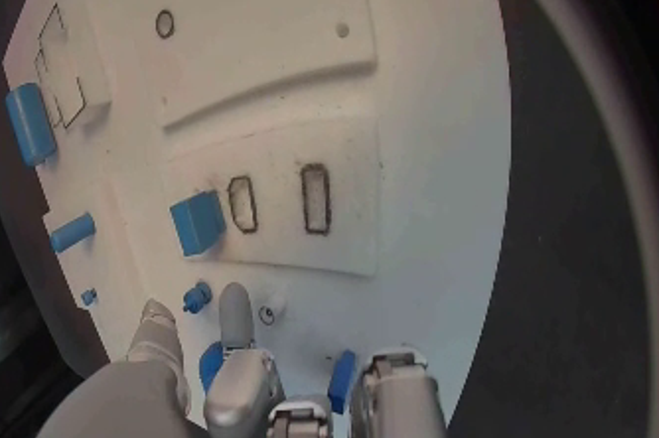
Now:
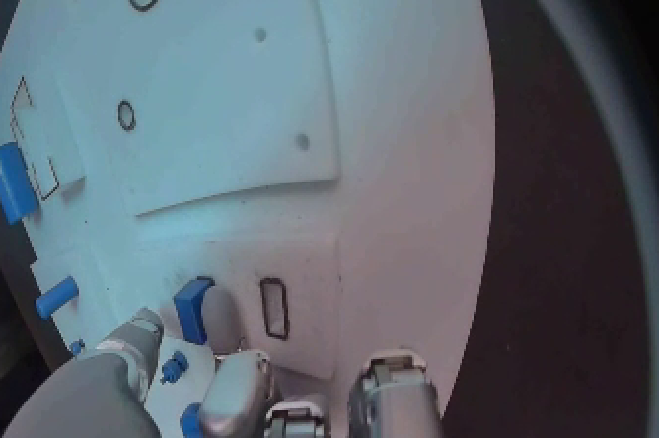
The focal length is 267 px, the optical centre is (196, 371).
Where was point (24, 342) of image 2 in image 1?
[29, 323]
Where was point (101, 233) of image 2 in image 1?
[124, 159]
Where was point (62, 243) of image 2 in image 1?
[79, 183]
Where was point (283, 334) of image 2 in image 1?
[323, 228]
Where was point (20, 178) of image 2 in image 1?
[39, 118]
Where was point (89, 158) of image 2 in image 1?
[118, 81]
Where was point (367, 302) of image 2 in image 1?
[409, 188]
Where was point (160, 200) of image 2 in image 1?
[196, 101]
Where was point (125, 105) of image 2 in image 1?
[164, 14]
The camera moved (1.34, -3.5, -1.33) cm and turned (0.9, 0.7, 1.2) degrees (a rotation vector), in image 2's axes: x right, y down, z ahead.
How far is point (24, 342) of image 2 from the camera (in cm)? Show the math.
In image 1: (29, 323)
Lens distortion: too large to triangulate
Depth by eye ≈ 113.5 cm
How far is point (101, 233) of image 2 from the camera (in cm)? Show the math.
In image 1: (124, 159)
Lens distortion: too large to triangulate
Depth by eye ≈ 17.2 cm
